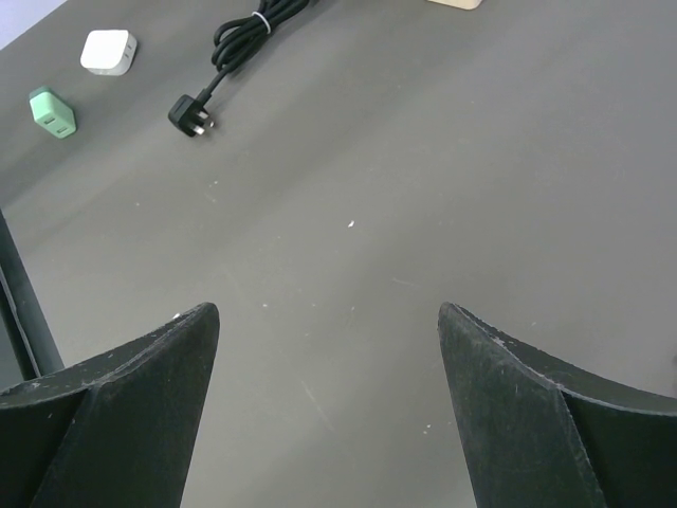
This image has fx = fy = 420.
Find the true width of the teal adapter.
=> approx. 0.039m
